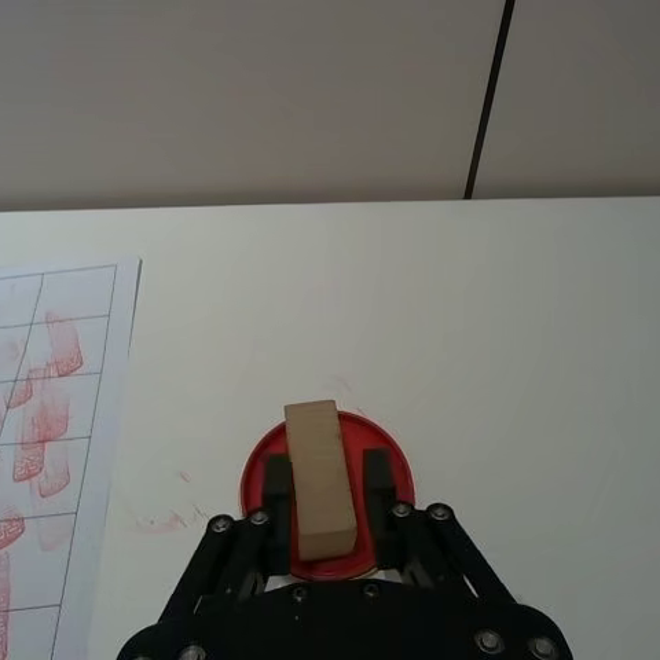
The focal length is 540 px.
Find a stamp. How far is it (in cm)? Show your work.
Position in the image: (316, 475)
Edge pixels: (312, 401), (329, 557)
Apparent span = √((329 − 312)² + (557 − 401)²) = 157 px
Actual span ≈ 5.0 cm
Distance = focal length × actual span ÷ apparent span = 540 × 5.0 ÷ 157 = 17.2 cm
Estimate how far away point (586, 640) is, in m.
0.181
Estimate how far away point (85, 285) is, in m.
0.288
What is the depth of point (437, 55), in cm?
25.5
